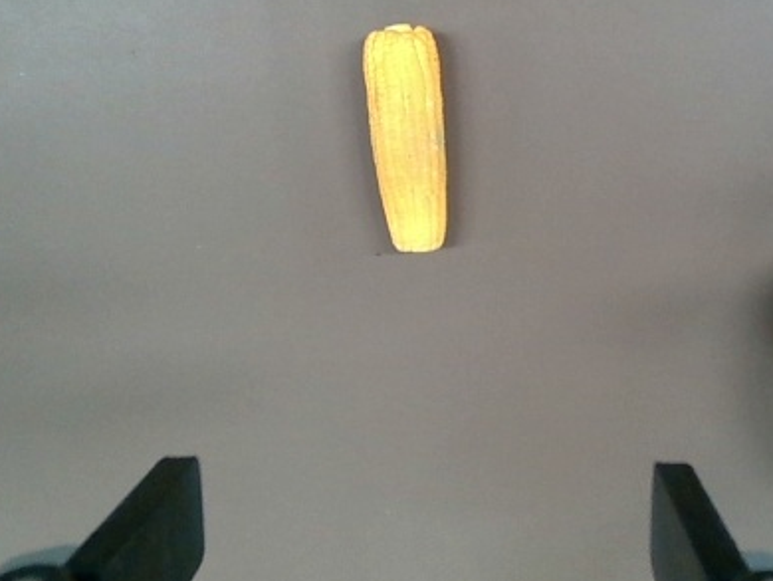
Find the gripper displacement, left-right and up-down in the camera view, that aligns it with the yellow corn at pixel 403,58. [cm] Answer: Left 3.9 centimetres; up 11.3 centimetres.
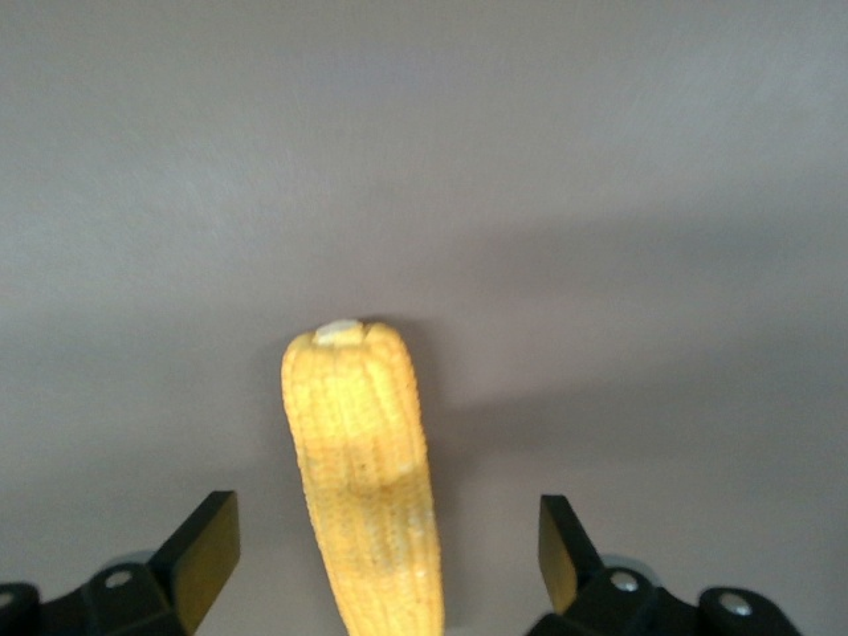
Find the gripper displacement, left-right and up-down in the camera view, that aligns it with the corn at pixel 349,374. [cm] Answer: Left 1.6 centimetres; up 3.9 centimetres.
